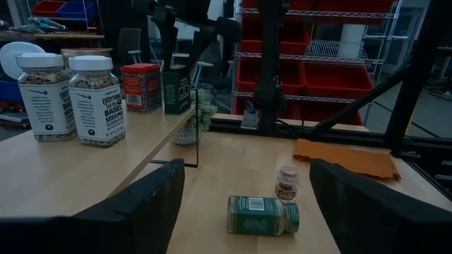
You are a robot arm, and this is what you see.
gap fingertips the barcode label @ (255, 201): 27cm
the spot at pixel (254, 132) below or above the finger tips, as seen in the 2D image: Above
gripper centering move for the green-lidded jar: Right by 4cm and down by 18cm
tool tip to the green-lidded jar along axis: 17cm
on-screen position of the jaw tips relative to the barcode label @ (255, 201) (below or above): Above
